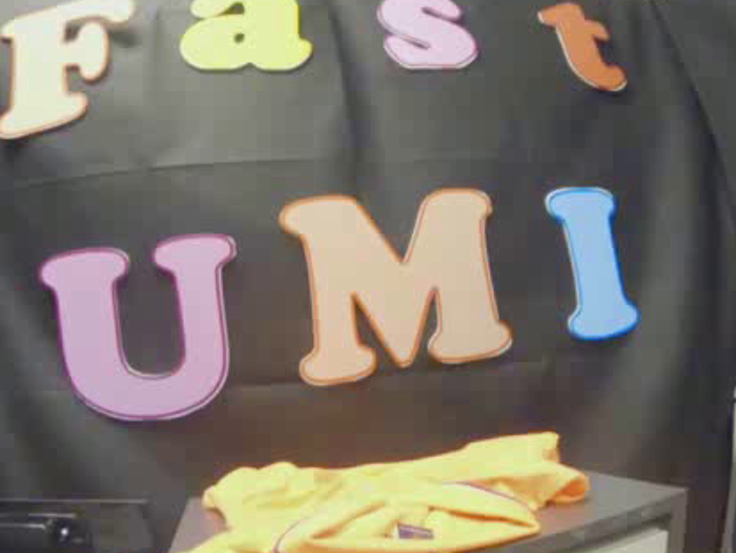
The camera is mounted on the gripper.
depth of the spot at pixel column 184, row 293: 81.9 centimetres.
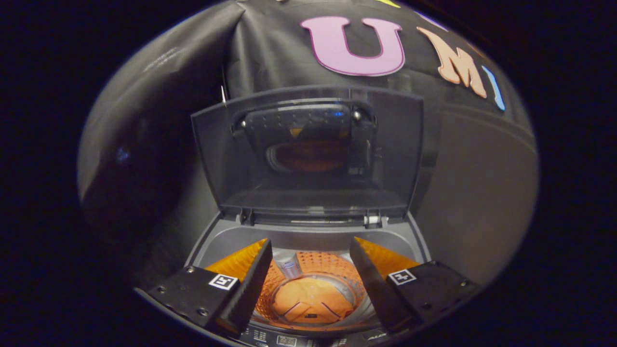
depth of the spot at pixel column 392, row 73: 29.9 centimetres.
